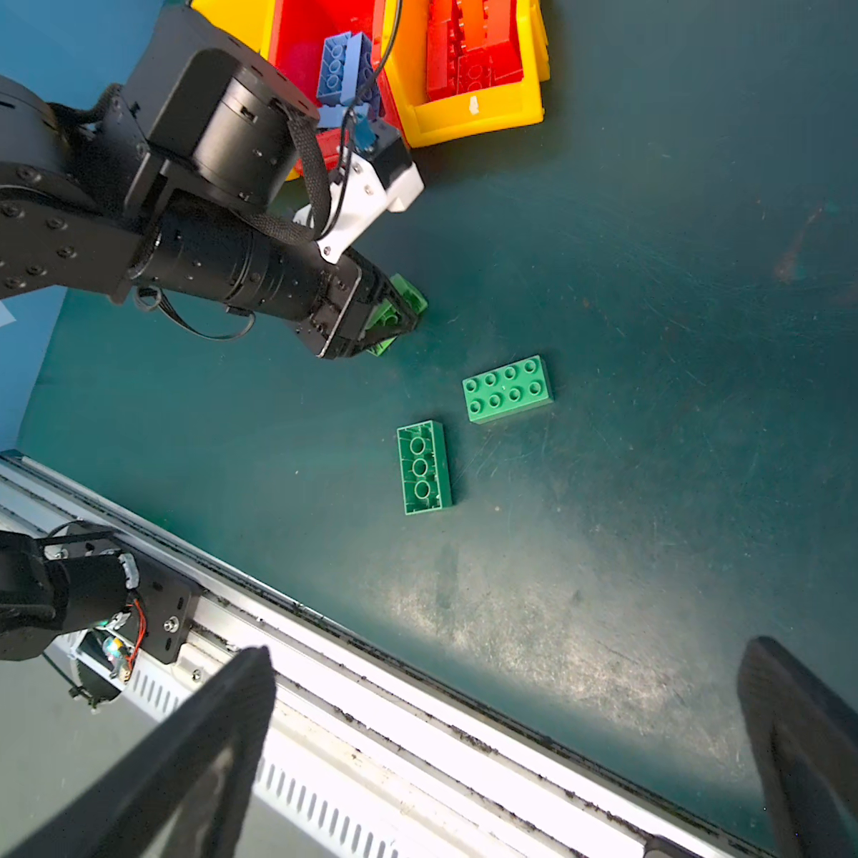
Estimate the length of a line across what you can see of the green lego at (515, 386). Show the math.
Physical size: about 6.3 cm
Opposite edges: (466, 401), (547, 378)
Size in pixels = sqrt((547 - 466)^2 + (401 - 378)^2) = 84 px
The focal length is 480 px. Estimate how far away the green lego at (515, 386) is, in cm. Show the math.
Distance from the camera = focal length * physical size / size in pixels = 480 * 6.3 / 84 = 36.0 cm
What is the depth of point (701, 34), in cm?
37.3
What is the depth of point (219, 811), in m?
0.084
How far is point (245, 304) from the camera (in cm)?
29.3
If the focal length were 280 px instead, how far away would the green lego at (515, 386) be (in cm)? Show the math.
Distance from the camera = focal length * physical size / size in pixels = 280 * 6.3 / 84 = 21.0 cm
